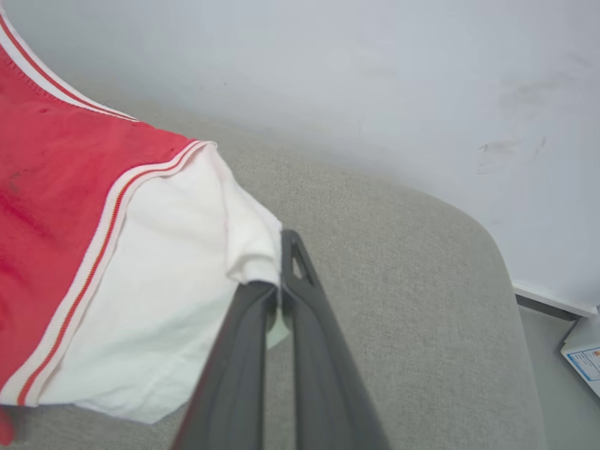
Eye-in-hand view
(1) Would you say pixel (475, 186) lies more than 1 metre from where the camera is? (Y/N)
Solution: N
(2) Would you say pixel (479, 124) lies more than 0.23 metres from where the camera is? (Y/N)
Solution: Y
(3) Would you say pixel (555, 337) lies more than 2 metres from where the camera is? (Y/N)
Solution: N
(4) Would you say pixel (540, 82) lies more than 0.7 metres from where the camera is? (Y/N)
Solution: N
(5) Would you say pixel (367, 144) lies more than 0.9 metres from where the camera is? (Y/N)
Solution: N
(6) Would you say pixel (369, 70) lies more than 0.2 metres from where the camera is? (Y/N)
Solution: Y
